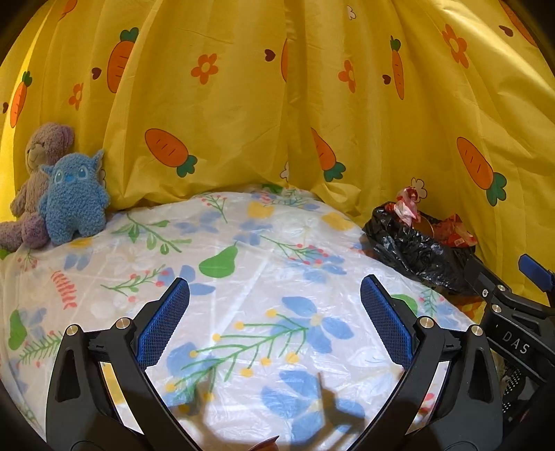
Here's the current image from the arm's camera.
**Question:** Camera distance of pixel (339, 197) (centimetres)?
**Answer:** 55.4 cm.

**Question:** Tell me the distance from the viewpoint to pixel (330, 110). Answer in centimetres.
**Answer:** 45.5 cm.

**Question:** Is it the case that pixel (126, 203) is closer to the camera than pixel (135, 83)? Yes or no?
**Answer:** No.

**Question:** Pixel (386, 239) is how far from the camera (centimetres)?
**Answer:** 36.5 cm.

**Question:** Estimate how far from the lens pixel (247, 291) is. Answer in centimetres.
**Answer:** 28.4 cm.

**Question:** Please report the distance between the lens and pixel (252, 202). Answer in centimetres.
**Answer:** 51.9 cm.

